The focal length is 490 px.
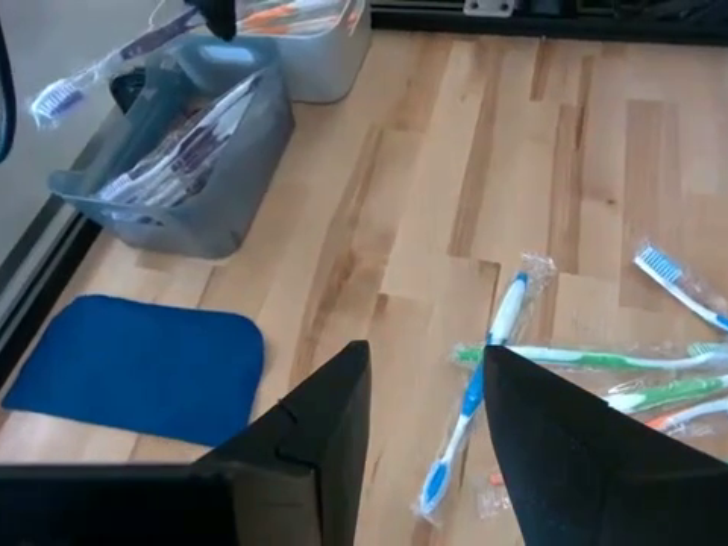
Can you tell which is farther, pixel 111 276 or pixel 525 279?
pixel 111 276

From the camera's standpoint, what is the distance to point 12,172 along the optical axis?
182.6 cm

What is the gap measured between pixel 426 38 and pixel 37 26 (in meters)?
2.48

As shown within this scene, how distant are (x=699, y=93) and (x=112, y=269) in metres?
0.55

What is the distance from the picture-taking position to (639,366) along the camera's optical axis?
1.044ft

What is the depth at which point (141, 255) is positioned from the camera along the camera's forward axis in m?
0.44

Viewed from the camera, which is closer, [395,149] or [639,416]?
[639,416]

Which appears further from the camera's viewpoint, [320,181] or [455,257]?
[320,181]

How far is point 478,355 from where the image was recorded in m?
0.34

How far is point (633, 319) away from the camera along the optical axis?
338 millimetres

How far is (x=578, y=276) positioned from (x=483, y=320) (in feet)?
0.26

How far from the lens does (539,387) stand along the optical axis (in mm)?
81

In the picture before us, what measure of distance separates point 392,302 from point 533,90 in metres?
0.26

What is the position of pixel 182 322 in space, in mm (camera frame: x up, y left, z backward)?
(-39, 143, -394)

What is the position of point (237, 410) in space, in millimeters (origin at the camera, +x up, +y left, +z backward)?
(-97, 89, -351)

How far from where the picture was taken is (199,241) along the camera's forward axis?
39.8 centimetres

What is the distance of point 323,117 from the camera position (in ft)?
1.61
